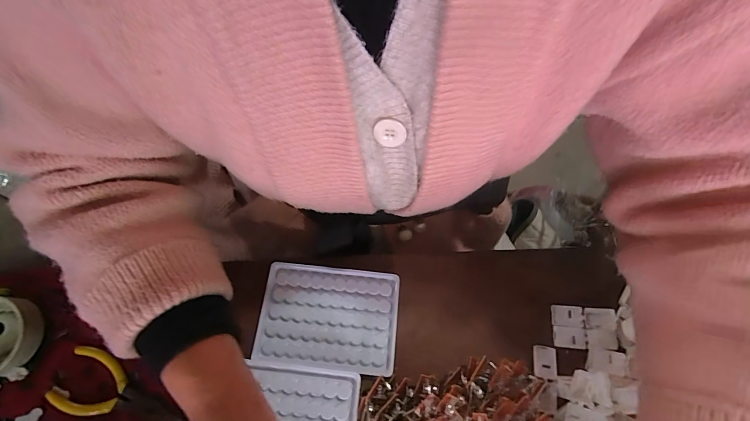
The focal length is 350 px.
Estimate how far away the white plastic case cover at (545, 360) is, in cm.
32.8
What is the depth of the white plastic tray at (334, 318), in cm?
34.3
